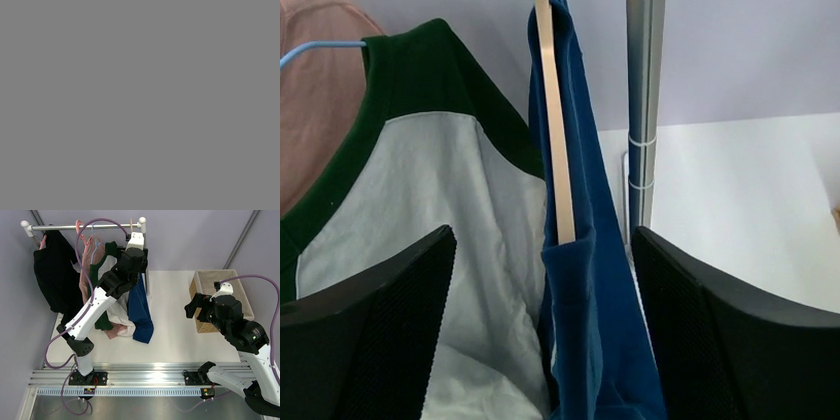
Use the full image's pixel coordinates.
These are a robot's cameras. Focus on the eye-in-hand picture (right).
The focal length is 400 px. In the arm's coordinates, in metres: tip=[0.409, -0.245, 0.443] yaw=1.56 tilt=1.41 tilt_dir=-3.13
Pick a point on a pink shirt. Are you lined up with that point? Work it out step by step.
Pink shirt: pixel (280, 121)
Where the gripper would land, going straight down: (547, 252)
Gap right in the image ≈ -0.211 m
Gap up in the image ≈ 0.136 m
Image right, in the arm's axes = (cos(yaw), sin(yaw)) = (cos(1.56), sin(1.56)) = (0.011, 1.000)
Image up, in the arm's axes = (-sin(yaw), cos(yaw)) = (-1.000, 0.011)
Move = gap right * image right + gap up * image up = -0.211 * (0.011, 1.000) + 0.136 * (-1.000, 0.011) = (-0.138, -0.210) m
New position = tip + move = (0.409, -0.245) + (-0.138, -0.210) = (0.271, -0.455) m
Length of the move = sqrt((-0.138)^2 + (-0.210)^2) = 0.251 m
Lined up (within 0.02 m)? 0.251 >= 0.02, so no
